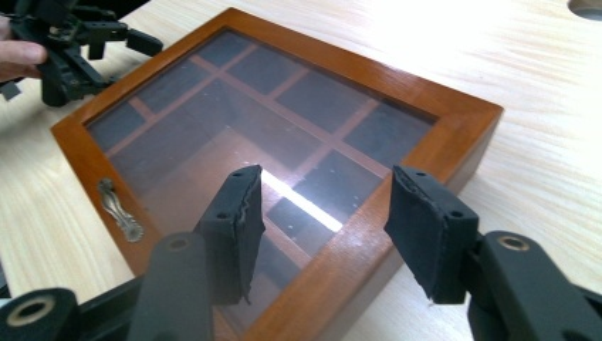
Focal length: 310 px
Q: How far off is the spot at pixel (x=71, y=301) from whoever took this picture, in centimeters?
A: 5.5 cm from the camera.
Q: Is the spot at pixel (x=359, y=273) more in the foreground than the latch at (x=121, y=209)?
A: yes
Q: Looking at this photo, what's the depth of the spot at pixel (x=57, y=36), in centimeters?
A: The camera is 30.0 cm from the spot at pixel (x=57, y=36).
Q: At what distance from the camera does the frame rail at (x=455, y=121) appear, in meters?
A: Roughly 0.167 m.
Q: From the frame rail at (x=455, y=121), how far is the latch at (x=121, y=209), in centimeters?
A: They're about 19.6 cm apart.
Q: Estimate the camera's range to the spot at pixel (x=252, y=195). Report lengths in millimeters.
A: The camera is 86 mm from the spot at pixel (x=252, y=195).
